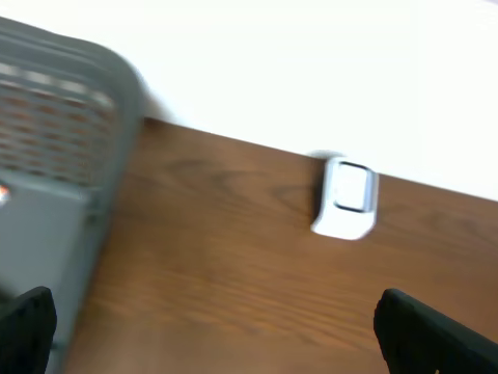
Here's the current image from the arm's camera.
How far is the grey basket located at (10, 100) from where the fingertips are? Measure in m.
approx. 0.378 m

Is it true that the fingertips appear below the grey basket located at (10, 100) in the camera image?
yes

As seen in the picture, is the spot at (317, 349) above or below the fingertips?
below

